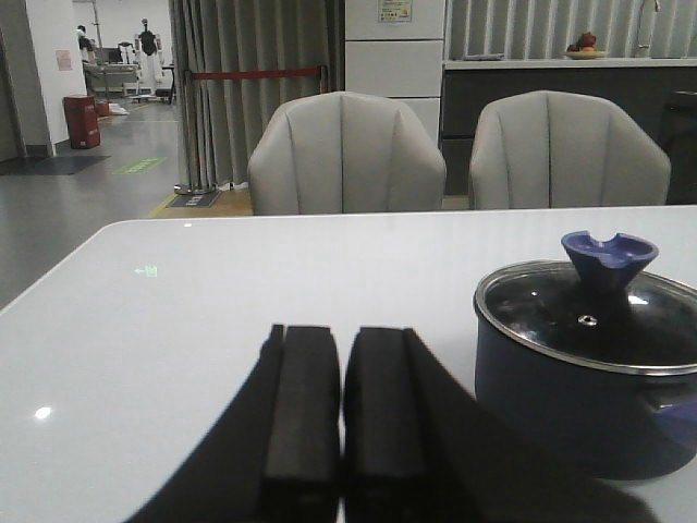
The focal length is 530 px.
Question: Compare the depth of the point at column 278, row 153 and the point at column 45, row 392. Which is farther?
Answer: the point at column 278, row 153

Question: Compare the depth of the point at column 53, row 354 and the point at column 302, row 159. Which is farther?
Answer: the point at column 302, row 159

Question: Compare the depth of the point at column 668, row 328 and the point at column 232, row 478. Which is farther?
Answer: the point at column 668, row 328

